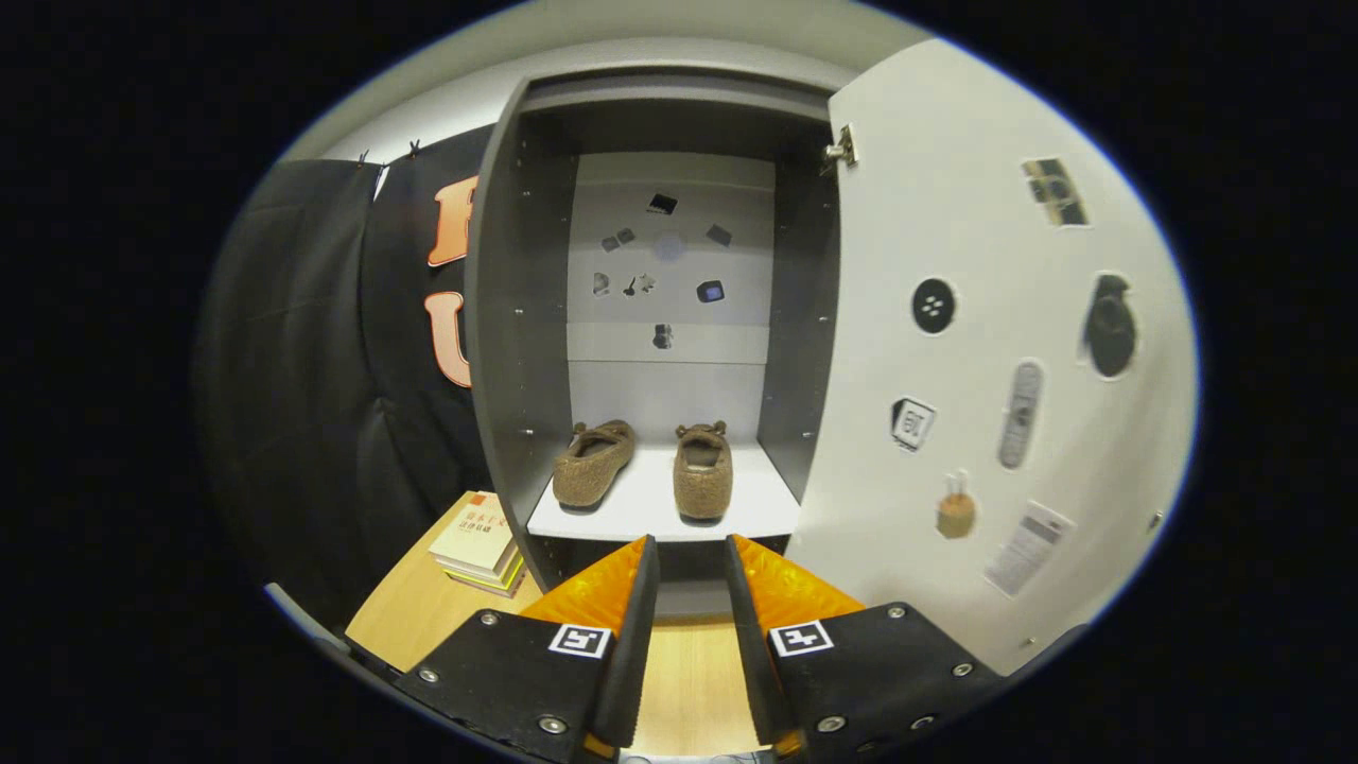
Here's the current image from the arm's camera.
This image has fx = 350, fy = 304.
Input: 0.031 m of clearance, enough for the brown shoe at pixel (704,449)? (yes/no)
Output: no
Input: If I'm looking through this camera, how far away is the brown shoe at pixel (704,449) in meters?
Output: 0.459 m
